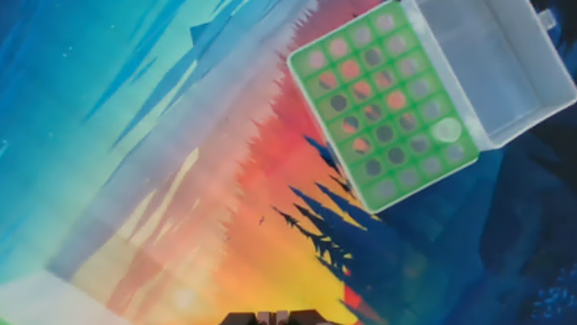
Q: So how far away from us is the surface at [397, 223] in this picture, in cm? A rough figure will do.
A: 54 cm
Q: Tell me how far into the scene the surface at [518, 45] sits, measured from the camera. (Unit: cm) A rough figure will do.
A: 47 cm
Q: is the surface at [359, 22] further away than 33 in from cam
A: No
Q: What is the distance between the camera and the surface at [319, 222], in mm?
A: 545 mm
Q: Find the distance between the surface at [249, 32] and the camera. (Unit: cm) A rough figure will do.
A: 54 cm
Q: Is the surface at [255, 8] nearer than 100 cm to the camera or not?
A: Yes
